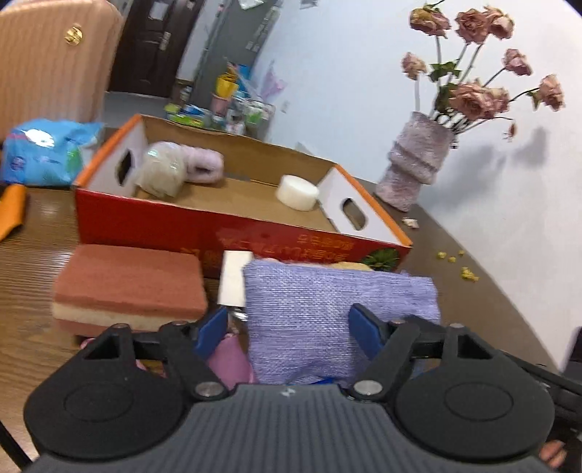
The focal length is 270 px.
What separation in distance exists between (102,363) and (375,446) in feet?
0.24

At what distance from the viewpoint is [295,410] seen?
5.2 centimetres

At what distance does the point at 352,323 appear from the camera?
13.8 cm

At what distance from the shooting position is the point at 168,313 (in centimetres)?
14.0

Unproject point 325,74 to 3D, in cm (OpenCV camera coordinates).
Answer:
(20.2, -97.2, 133.9)

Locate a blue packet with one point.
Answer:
(47, 151)

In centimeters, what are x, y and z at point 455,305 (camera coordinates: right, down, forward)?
(26.6, 9.9, 36.9)

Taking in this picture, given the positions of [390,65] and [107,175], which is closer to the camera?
[107,175]

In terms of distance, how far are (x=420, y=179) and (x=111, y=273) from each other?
24.73 inches

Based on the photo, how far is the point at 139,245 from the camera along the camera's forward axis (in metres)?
0.18

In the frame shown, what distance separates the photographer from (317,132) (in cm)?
136.8

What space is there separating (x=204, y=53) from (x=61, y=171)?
2.80 m

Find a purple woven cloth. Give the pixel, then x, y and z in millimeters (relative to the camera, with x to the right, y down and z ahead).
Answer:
[327, 321], at (22, 45, 151)

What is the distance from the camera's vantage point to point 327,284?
160 millimetres

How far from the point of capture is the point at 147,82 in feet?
10.90

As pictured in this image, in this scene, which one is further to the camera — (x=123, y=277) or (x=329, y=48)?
(x=329, y=48)

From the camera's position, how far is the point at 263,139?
1.96 m

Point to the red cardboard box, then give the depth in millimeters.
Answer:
(203, 226), 188 millimeters

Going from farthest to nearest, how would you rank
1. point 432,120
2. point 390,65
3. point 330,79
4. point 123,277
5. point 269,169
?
point 330,79 > point 390,65 > point 432,120 > point 269,169 > point 123,277

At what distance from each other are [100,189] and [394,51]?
122.2 cm
